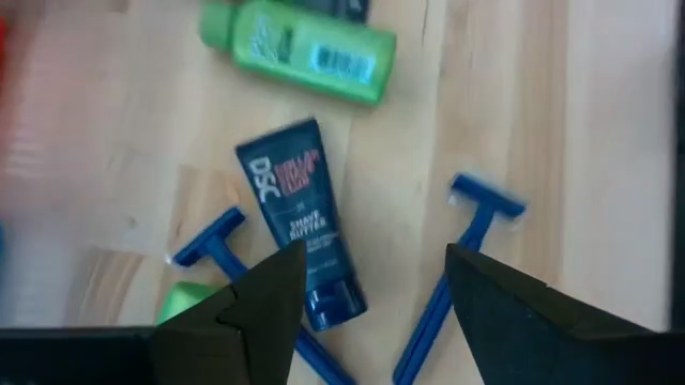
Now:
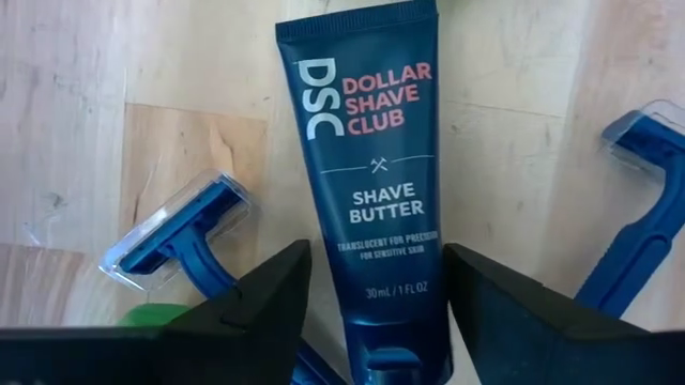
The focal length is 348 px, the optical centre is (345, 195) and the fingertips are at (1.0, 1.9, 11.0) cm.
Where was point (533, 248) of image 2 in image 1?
[417, 249]
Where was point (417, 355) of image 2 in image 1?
[334, 297]
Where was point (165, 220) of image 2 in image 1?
[200, 232]
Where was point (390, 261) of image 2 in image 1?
[315, 252]
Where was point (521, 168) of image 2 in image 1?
[406, 204]
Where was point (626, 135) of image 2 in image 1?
[455, 184]
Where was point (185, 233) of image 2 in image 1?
[213, 239]
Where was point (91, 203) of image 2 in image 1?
[153, 224]
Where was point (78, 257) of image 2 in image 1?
[140, 257]
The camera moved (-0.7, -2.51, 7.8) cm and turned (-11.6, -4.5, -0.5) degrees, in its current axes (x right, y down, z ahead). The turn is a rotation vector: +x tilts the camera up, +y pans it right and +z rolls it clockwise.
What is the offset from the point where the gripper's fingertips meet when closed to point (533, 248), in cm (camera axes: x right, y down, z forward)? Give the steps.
In image 1: (417, 249)
Lens distortion: small
Corrected for the turn = (417, 249) rotated by (11.6, 4.5, 0.5) degrees = (445, 179)
Shift in x = 445 - 533 = -88 px
Pixels from centre = 445 - 345 = 100 px
Depth = (focal length × move right - pixels from centre × move ahead) / shift = (348 × (-0.7) - 100 × 7.8) / (-88) = (-243.6 - 780) / (-88) = -1023.6 / (-88) = 11.6 cm
Right of the camera = (x - centre x) × depth / focal length = (533 - 345) × 11.6 / 348 = 6.3 cm
Down from the camera = (y - centre y) × depth / focal length = (248 - 195) × 11.6 / 348 = 1.8 cm
From the fingertips = (right, down, depth) - fingertips = (6.3, 1.8, 11.6) - (1.0, 1.9, 11.0) = (5.3, -0.1, 0.6) cm
Between the fingers? no
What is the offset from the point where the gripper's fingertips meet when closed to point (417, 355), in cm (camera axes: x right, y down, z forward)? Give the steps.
In image 1: (334, 297)
Lens distortion: small
Corrected for the turn = (334, 297) rotated by (11.6, 4.5, 0.5) degrees = (361, 224)
Shift in y = 224 - 355 = -131 px
Pixels from centre = 224 - 195 = 29 px
Depth = (focal length × move down - pixels from centre × move ahead) / shift = (348 × (-2.51) - 29 × 7.8) / (-131) = (-873.48 - 226.2) / (-131) = -1099.68 / (-131) = 8.4 cm
Right of the camera = (x - centre x) × depth / focal length = (417 - 345) × 8.4 / 348 = 1.7 cm
Down from the camera = (y - centre y) × depth / focal length = (355 - 195) × 8.4 / 348 = 3.9 cm
From the fingertips = (right, down, depth) - fingertips = (1.7, 3.9, 8.4) - (1.0, 1.9, 11.0) = (0.7, 2.0, -2.6) cm
Between the fingers? maybe
